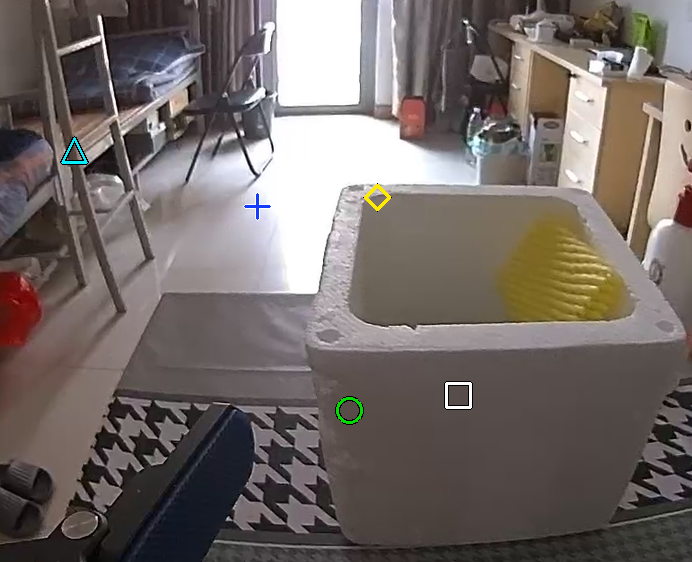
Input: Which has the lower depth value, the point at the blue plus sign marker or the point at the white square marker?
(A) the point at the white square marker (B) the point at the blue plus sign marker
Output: A
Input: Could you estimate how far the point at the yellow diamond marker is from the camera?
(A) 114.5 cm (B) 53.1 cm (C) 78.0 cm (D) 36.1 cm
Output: D
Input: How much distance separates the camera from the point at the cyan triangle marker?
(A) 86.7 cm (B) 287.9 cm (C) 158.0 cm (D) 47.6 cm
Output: C
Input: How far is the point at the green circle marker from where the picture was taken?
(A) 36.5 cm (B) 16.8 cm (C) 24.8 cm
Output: C
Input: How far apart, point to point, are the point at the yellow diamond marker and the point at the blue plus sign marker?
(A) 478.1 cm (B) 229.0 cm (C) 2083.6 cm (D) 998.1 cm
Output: B
